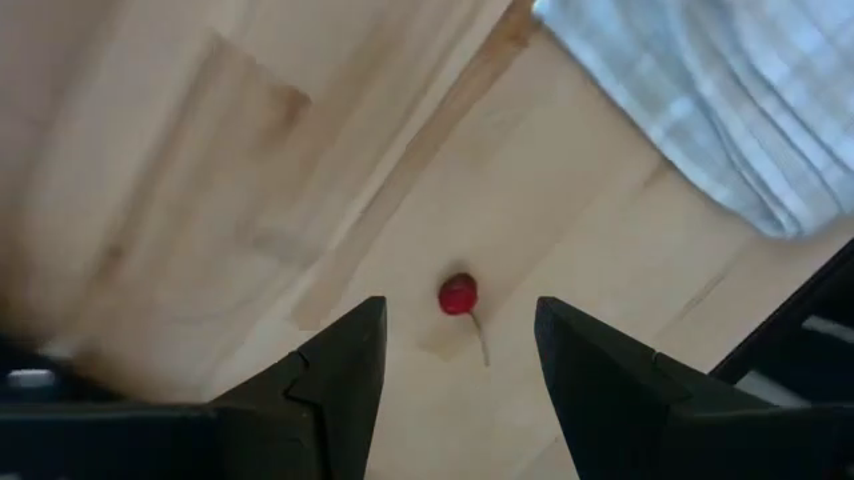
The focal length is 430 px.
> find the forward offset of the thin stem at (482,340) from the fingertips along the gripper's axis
around 117 mm
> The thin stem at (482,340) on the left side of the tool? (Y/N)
N
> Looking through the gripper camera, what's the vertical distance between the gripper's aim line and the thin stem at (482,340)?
80 mm down
